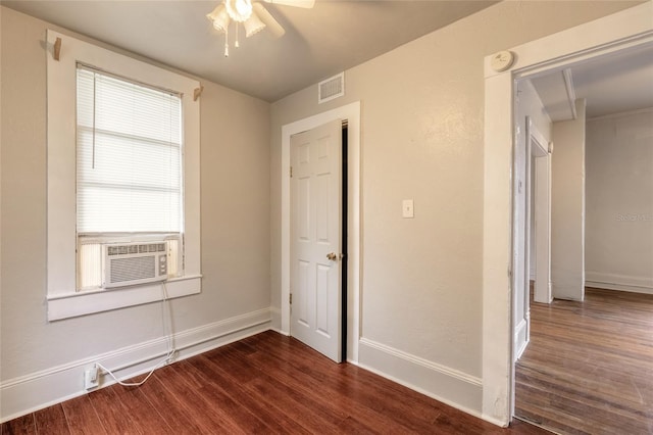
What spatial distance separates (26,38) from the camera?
187 cm

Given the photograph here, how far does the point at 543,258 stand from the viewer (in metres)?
4.00

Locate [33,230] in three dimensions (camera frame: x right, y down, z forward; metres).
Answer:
(-1.92, 0.08, 1.90)

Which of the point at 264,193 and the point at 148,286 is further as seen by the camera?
the point at 264,193

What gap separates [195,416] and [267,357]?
2.67 ft

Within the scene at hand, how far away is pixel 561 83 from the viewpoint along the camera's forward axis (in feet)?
9.67

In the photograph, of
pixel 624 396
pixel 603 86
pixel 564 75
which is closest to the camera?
pixel 624 396

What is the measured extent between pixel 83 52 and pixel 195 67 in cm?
76

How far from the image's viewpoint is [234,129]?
2.98m

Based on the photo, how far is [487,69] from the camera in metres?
1.78

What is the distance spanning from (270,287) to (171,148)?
5.76 feet

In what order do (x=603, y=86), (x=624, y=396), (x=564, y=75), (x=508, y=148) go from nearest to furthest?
(x=508, y=148) → (x=624, y=396) → (x=564, y=75) → (x=603, y=86)

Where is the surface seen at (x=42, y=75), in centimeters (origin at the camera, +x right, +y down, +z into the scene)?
(-189, -94, 193)

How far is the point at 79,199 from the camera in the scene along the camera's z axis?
2080mm

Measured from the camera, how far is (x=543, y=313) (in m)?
3.69

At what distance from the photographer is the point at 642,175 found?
14.7ft

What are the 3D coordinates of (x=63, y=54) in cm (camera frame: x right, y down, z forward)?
(-181, -112, 200)

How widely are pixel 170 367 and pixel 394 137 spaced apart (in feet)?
8.61

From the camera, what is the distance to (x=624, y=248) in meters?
4.62

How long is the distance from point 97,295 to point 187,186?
3.50 ft

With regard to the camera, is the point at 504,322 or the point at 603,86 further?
the point at 603,86

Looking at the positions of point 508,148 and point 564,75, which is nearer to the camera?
point 508,148

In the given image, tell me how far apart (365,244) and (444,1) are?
171cm
